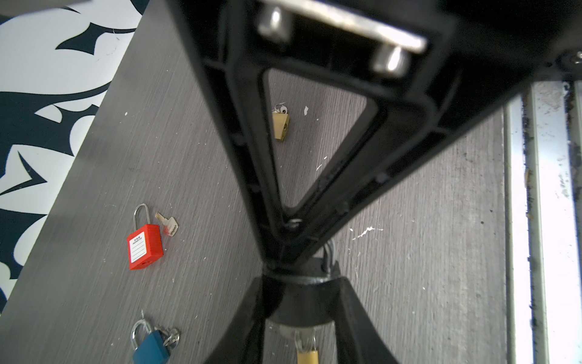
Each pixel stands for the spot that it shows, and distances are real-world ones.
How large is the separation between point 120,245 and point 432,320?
424 mm

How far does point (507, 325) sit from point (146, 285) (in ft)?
1.308

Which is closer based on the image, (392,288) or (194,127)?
(392,288)

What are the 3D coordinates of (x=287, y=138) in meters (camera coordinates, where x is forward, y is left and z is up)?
(0.276, 0.015, 0.045)

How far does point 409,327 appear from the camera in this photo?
181 millimetres

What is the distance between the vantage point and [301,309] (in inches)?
3.27

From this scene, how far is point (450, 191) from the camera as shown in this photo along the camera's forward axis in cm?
20.0

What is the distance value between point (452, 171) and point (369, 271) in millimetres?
125

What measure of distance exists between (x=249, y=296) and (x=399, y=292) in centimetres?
17.0

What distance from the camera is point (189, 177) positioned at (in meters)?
0.313

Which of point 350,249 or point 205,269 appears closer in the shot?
point 350,249

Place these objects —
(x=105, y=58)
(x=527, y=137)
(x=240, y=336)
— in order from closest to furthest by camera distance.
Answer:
(x=240, y=336) < (x=527, y=137) < (x=105, y=58)

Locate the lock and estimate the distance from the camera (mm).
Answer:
(304, 293), 80 mm

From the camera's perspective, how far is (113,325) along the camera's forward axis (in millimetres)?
283

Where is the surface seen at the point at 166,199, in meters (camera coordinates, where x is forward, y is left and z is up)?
(0.316, 0.205, -0.037)

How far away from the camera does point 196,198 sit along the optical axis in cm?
29.8

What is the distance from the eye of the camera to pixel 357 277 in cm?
20.5

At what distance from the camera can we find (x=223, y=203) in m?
0.280
